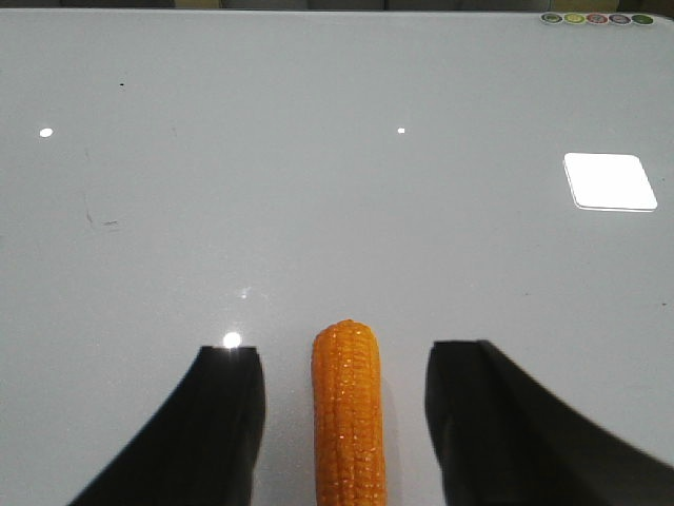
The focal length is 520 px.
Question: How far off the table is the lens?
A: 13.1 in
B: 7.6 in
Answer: A

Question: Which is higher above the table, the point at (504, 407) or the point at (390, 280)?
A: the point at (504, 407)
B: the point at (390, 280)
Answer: A

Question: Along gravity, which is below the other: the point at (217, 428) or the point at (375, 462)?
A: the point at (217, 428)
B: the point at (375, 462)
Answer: B

